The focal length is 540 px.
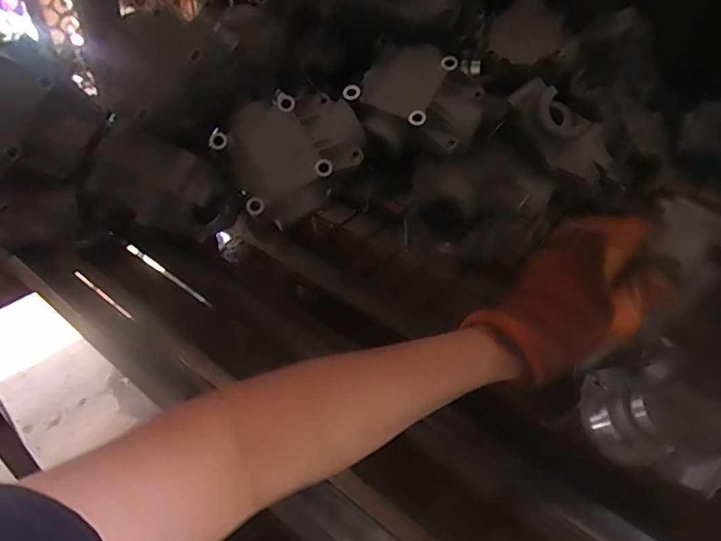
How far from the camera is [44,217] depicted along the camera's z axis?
0.582 m

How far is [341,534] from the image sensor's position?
1.154 ft

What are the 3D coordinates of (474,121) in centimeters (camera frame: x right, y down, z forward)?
(12.5, -16.3, 58.9)

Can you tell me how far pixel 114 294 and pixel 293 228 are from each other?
0.246 meters

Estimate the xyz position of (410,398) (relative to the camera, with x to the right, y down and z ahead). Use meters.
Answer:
(0.031, 0.079, 0.331)

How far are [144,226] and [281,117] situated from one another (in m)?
0.181

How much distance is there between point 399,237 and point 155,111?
0.935 feet

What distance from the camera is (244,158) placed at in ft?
1.910

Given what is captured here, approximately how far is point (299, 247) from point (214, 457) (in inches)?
13.10

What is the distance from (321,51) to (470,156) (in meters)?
0.259

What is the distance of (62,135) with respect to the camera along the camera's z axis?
0.575m

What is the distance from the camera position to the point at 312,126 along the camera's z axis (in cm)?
56.9

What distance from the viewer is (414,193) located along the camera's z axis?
2.089 ft

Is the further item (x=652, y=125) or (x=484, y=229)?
(x=652, y=125)

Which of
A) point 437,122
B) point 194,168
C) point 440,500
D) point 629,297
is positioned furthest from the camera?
point 437,122

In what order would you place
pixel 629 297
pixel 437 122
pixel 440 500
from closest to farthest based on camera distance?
pixel 629 297 < pixel 440 500 < pixel 437 122

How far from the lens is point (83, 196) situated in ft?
1.917

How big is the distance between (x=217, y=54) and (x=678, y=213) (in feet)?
1.549

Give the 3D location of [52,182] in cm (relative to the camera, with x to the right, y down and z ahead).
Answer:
(-32.4, -9.2, 57.4)

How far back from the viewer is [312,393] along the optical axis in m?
0.316

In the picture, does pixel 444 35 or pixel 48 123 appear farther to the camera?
pixel 444 35

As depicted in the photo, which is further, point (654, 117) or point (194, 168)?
point (654, 117)

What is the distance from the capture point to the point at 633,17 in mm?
753
